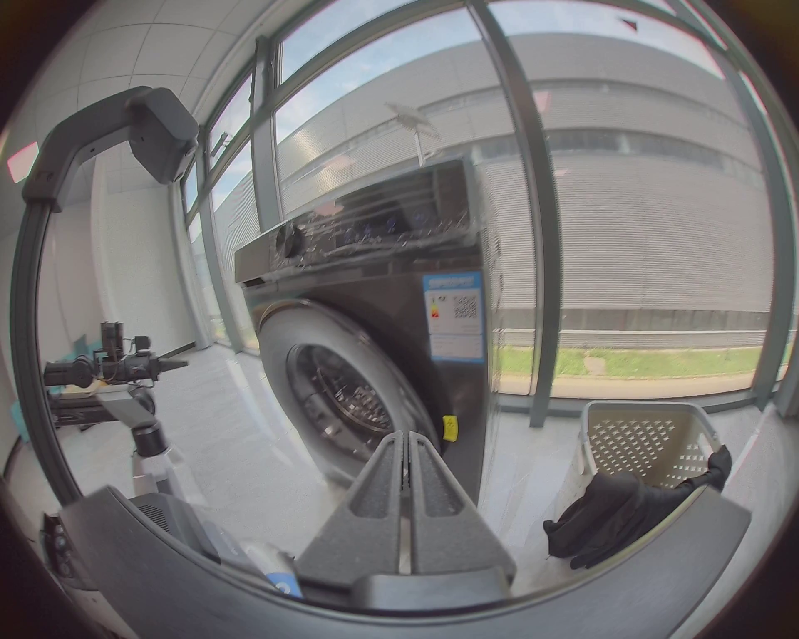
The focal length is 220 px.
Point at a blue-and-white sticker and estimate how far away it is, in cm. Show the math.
Pixel: (453, 296)
Edge pixels: (427, 319), (482, 316)
Size in pixels = √((482 - 427)² + (319 - 316)²) = 55 px
True size ≈ 6.4 cm
Distance from the camera = focal length × true size / size in pixels = 220 × 6.4 / 55 = 25.6 cm
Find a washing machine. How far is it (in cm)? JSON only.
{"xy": [364, 291], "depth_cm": 28.9}
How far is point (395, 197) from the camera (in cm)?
22.7
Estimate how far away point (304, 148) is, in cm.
100.6
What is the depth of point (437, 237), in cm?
21.2
